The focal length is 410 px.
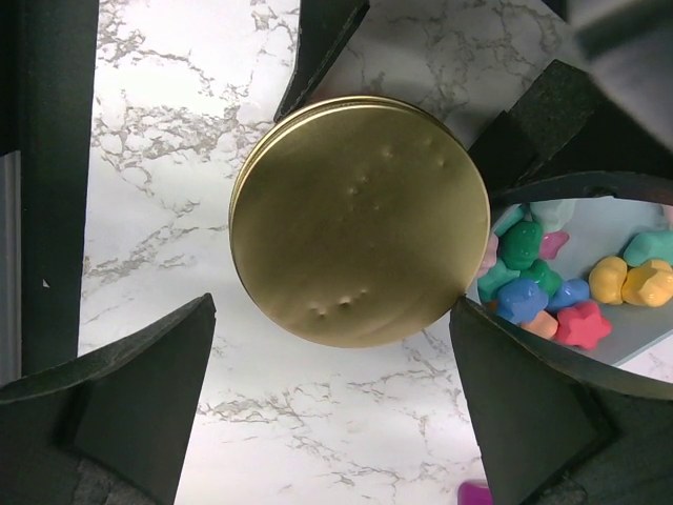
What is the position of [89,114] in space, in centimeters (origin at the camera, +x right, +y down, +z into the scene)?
(-10.4, -5.9, 17.4)

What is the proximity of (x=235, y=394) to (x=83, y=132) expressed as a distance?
6.13 inches

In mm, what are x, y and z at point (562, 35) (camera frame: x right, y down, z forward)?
(95, -91, 170)

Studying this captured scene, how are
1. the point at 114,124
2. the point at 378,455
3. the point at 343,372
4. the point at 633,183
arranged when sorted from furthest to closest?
the point at 378,455
the point at 343,372
the point at 114,124
the point at 633,183

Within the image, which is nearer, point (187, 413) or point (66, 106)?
point (187, 413)

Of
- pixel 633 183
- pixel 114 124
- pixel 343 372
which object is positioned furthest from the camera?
pixel 343 372

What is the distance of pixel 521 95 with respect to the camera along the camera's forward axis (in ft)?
0.586

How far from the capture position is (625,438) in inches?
2.37

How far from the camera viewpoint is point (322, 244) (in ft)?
0.418

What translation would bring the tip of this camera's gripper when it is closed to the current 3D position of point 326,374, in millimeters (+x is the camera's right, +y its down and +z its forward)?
(-3, 48, 86)

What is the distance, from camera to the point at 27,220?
0.206m

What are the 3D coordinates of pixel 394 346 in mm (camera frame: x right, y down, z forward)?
(34, 52, 230)

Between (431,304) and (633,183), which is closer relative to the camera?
(633,183)

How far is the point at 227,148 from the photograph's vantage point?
0.594 ft

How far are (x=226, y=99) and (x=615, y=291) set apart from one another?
0.658 feet

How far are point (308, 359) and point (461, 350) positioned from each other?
11.3 cm

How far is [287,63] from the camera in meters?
0.168

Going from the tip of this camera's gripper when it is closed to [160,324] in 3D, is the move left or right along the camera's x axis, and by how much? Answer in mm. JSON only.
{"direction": "left", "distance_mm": 49}

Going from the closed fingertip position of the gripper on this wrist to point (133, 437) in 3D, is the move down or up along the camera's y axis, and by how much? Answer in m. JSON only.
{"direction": "down", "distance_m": 0.020}

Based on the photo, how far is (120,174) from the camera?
183 millimetres

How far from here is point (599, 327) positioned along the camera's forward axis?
0.191 meters

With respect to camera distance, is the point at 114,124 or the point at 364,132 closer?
the point at 364,132

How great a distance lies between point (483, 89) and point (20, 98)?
0.661ft

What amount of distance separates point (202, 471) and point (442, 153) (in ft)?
0.818

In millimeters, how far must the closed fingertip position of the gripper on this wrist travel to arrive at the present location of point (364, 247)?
32

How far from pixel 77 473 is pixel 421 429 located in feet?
0.731

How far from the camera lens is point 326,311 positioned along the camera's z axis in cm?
13.7
